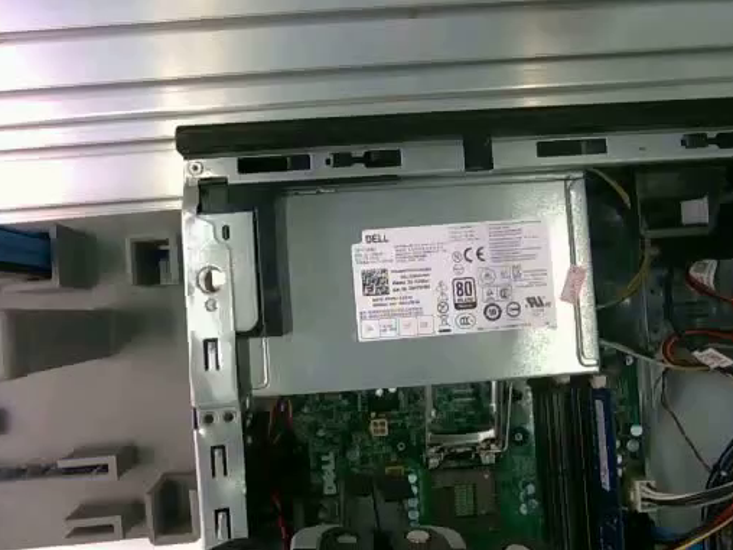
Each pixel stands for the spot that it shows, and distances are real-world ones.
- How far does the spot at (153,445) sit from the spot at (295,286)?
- Approx. 20.5 cm.
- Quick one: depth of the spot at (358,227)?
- Approx. 22.0 cm.
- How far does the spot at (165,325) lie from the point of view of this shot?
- Approx. 36.1 cm.
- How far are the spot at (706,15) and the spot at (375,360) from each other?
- Approx. 37.2 cm.
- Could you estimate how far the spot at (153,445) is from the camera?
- Approx. 35.6 cm.
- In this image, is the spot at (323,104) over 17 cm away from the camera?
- Yes.
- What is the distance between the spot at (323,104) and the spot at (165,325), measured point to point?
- Approx. 17.9 cm.
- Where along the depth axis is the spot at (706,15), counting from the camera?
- Approx. 41.2 cm.
